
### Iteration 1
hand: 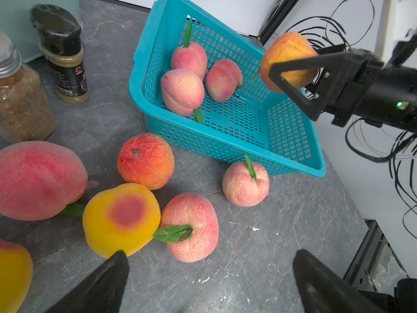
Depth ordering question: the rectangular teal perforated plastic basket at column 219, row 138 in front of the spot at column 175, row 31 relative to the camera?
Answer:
yes
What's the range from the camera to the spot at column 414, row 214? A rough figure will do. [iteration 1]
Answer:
48 cm

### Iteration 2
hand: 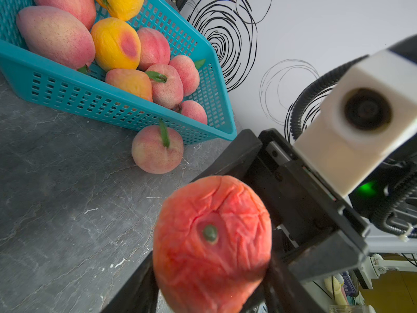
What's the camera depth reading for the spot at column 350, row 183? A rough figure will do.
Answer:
12 cm
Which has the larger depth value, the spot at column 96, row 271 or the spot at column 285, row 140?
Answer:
the spot at column 96, row 271
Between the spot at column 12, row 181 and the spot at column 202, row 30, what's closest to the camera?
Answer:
the spot at column 12, row 181
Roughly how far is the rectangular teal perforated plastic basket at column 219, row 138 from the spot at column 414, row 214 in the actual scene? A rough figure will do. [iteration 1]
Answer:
65 cm

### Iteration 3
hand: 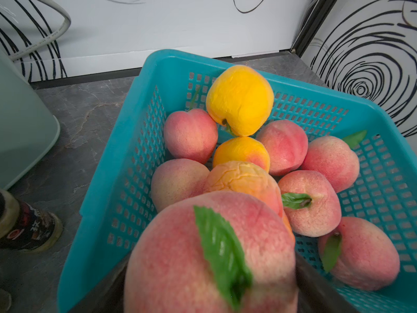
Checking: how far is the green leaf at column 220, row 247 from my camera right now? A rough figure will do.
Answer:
7 cm
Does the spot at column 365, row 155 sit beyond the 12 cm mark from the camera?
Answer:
yes
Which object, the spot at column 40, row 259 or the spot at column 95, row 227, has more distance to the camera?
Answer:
the spot at column 40, row 259
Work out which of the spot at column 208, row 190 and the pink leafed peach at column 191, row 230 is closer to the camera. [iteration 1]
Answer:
the pink leafed peach at column 191, row 230
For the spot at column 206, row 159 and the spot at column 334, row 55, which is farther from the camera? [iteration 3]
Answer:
the spot at column 334, row 55
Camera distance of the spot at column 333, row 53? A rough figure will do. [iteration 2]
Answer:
50 cm
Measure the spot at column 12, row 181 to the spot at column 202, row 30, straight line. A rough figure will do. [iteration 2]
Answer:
71 cm
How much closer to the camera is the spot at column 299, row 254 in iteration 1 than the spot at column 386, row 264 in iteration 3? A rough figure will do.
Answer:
9 cm
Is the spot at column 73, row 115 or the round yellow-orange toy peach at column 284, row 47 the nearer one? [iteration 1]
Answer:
the round yellow-orange toy peach at column 284, row 47
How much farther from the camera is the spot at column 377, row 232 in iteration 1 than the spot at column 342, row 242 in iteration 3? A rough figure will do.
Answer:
33 cm
